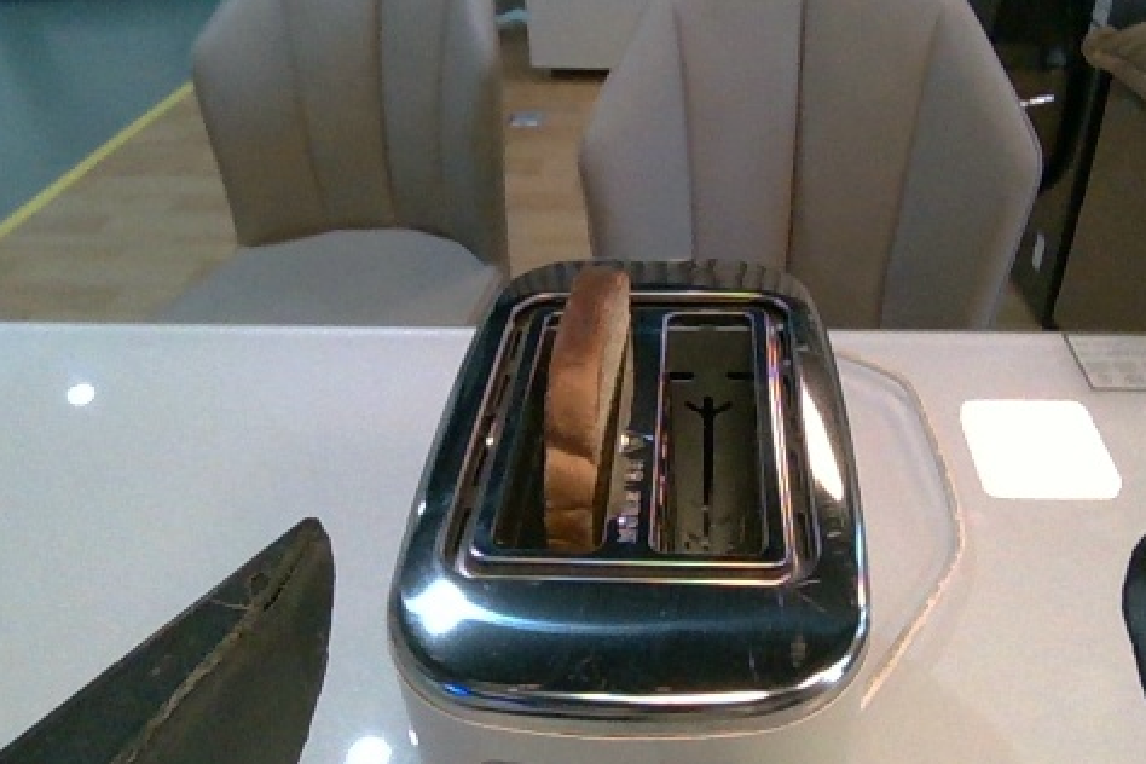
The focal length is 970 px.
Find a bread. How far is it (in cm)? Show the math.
Position in the image: (591, 363)
Edges: (544, 404), (616, 412)
Size in the image = √((616 - 544)² + (412 - 404)²) = 72 px
Physical size ≈ 2.7 cm
Distance from the camera = focal length × physical size / size in the image = 970 × 2.7 / 72 = 36.4 cm
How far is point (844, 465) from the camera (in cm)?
34.3
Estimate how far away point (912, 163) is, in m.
1.086
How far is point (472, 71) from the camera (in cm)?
134.5
